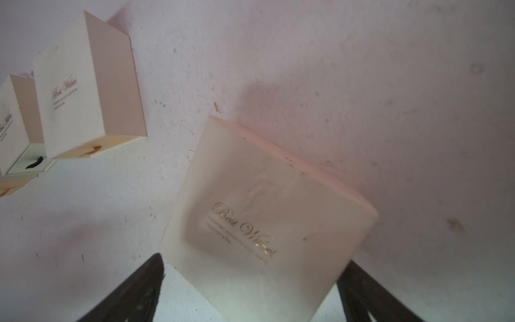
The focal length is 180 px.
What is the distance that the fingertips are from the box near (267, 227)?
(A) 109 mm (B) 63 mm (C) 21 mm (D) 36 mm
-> (C) 21 mm
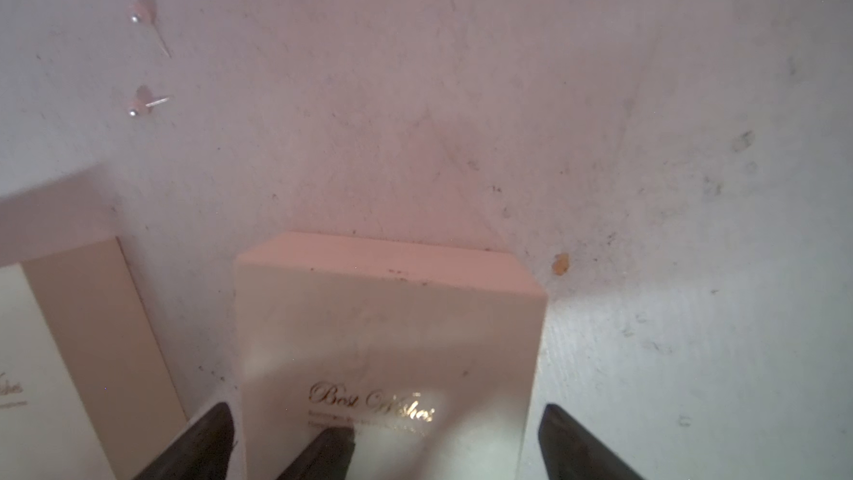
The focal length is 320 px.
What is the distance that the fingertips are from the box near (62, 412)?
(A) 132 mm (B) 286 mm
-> (A) 132 mm
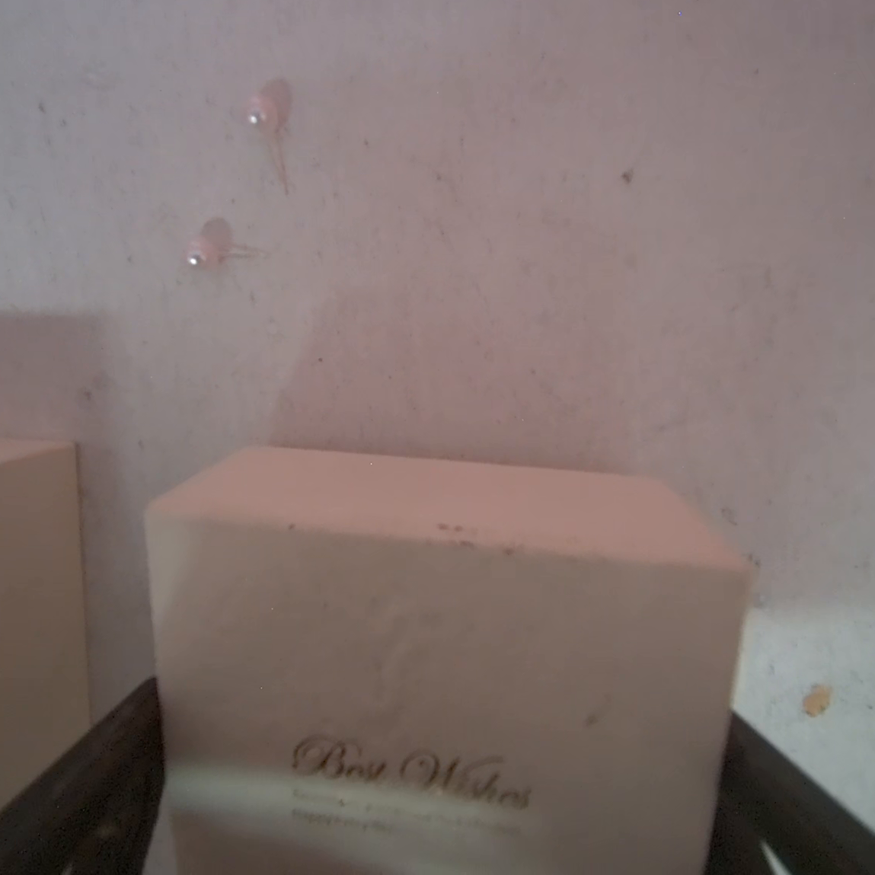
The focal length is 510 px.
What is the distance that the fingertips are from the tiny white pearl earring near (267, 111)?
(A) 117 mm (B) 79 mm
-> (A) 117 mm
